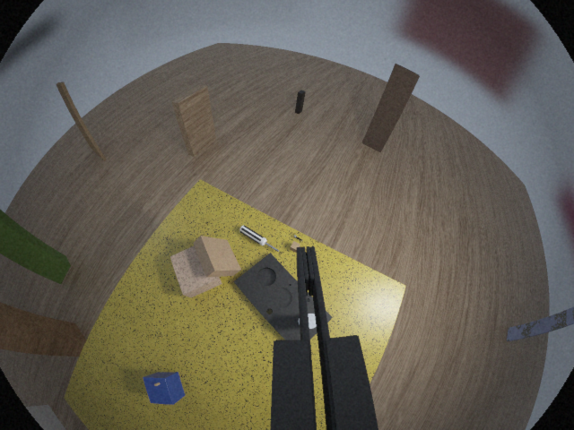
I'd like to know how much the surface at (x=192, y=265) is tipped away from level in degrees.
0°
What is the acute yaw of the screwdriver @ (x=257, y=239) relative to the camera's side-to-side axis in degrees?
31°
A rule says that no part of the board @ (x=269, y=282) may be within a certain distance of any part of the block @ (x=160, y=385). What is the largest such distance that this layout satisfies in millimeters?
260 millimeters
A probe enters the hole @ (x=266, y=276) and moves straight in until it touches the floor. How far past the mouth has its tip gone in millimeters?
9 millimeters
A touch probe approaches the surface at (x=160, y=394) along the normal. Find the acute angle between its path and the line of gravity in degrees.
0°
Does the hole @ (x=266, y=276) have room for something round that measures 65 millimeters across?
nope
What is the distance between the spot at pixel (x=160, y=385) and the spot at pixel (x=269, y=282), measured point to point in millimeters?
359 millimeters
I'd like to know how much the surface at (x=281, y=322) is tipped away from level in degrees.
0°
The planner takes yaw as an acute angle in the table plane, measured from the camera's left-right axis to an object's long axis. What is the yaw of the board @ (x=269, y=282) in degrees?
47°
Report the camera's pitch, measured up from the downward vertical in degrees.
30°
